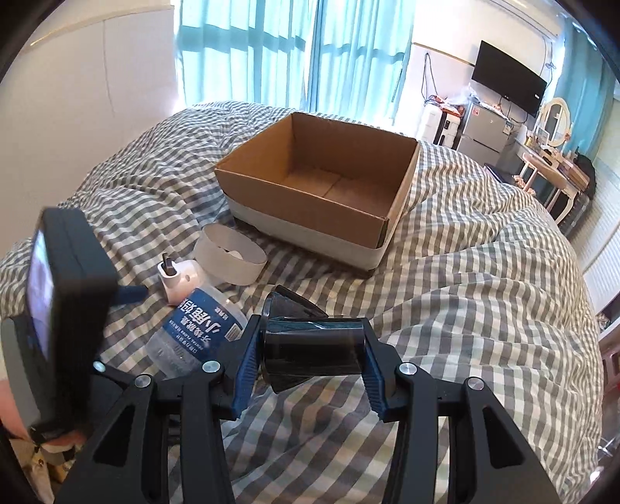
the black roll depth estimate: 3.8 inches
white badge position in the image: Not visible
